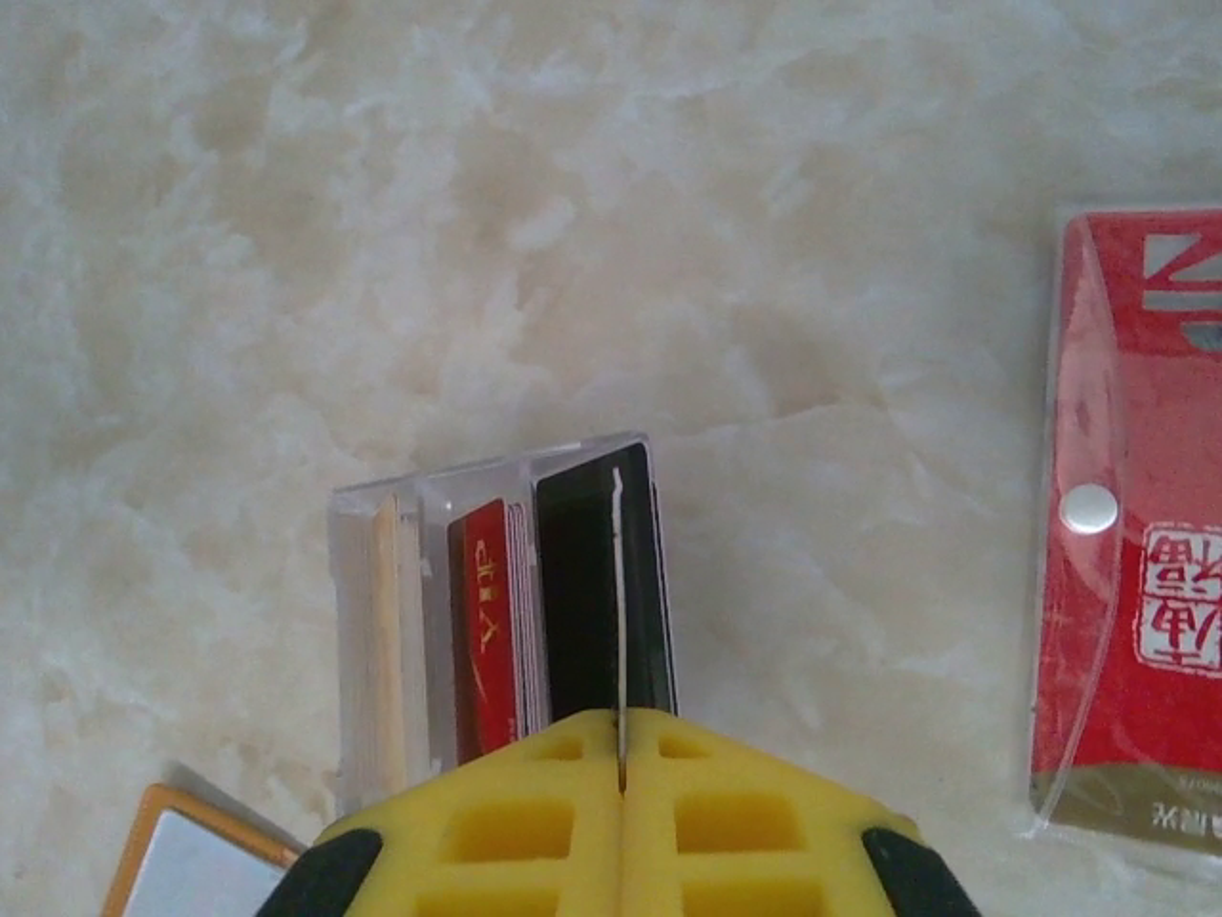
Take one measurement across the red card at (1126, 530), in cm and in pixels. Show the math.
True size: about 16.1 cm
Endpoints: (1126, 213), (1126, 833)
Size in pixels = 833 - 213 = 620 px
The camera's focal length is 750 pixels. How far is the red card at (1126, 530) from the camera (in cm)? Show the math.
Distance = focal length * true size / size in pixels = 750 * 16.1 / 620 = 19.5 cm
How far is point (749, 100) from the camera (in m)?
0.245
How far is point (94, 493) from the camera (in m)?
0.299
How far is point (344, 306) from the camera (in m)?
0.278
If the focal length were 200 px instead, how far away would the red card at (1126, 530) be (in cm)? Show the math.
Distance = focal length * true size / size in pixels = 200 * 16.1 / 620 = 5.2 cm
